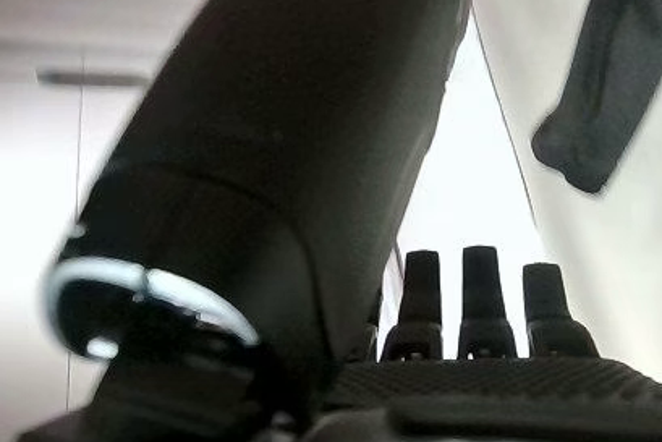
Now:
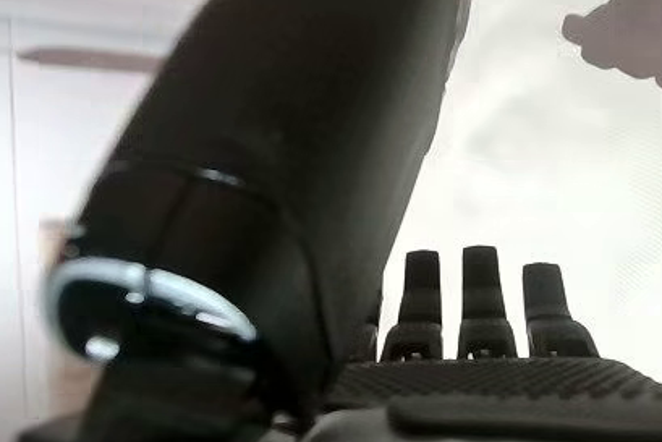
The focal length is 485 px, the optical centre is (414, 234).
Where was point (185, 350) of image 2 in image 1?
on the gripper
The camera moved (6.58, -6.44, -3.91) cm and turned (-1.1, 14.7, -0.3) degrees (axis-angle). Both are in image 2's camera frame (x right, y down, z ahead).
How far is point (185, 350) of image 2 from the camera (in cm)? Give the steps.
Match in image 1: it moves with the camera, so can't triangulate
Depth by eye ≈ 5.9 cm
